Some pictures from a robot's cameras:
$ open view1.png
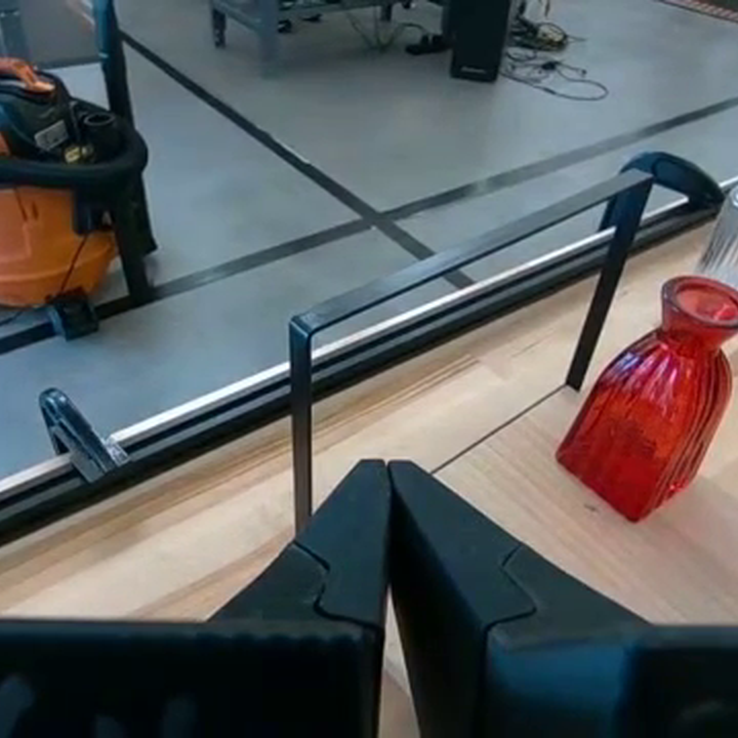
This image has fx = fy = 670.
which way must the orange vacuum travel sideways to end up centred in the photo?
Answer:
Right
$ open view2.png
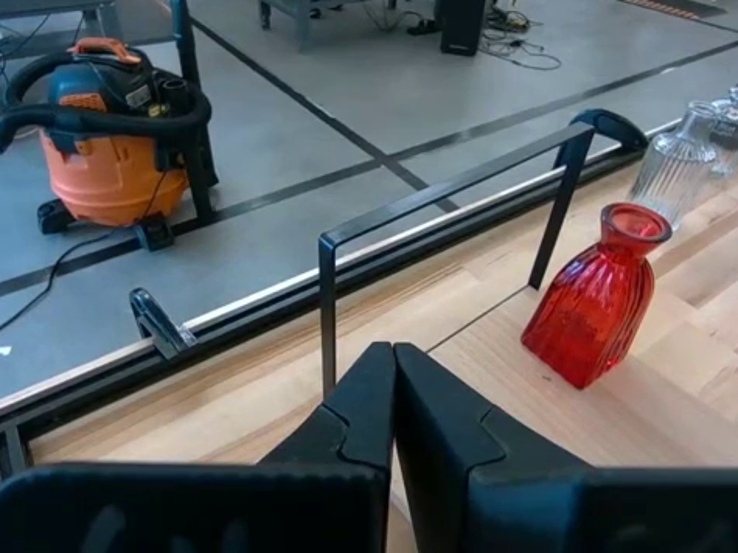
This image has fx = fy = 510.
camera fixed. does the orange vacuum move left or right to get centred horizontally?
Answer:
Right
